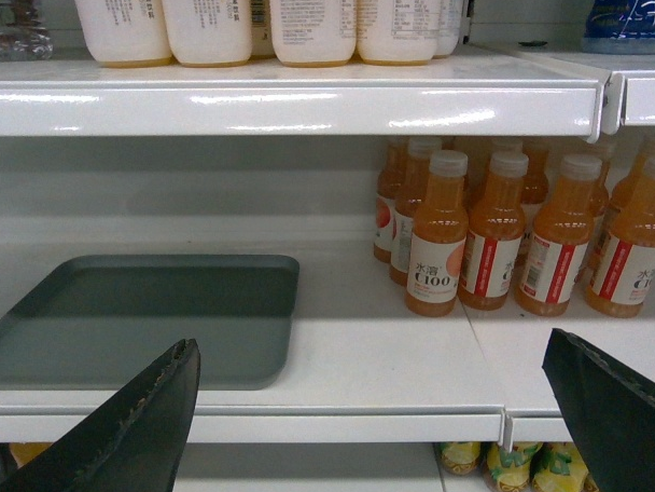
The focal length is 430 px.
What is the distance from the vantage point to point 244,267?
0.64 m

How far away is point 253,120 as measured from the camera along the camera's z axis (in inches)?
11.05

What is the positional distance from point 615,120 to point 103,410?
1.049ft

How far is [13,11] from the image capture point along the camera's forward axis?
0.39 m

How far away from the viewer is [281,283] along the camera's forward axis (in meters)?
0.60

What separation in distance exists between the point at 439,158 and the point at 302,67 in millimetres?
207

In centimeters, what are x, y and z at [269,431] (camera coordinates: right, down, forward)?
(-5.5, 17.8, 41.2)

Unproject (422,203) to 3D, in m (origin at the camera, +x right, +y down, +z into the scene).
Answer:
(0.112, -0.050, 0.508)

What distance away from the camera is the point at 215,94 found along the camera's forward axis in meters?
0.27

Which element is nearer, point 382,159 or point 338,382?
point 338,382

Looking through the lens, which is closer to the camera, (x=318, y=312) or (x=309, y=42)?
(x=309, y=42)

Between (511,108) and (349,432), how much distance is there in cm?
31.5

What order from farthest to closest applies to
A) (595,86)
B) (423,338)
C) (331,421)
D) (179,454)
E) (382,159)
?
(382,159) > (423,338) > (331,421) > (595,86) > (179,454)

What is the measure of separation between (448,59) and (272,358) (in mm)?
345

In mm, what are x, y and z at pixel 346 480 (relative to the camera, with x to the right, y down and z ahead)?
(29, 357, 648)

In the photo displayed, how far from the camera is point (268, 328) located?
1.676ft

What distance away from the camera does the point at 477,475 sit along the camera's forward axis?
0.65 meters

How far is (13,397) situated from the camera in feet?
1.41

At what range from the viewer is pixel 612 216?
510mm

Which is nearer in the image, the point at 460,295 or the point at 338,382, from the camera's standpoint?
the point at 338,382

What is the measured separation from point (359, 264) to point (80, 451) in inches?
23.06

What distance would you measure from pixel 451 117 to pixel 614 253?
34.4 centimetres

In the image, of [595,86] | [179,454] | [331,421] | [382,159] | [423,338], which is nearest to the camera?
[179,454]
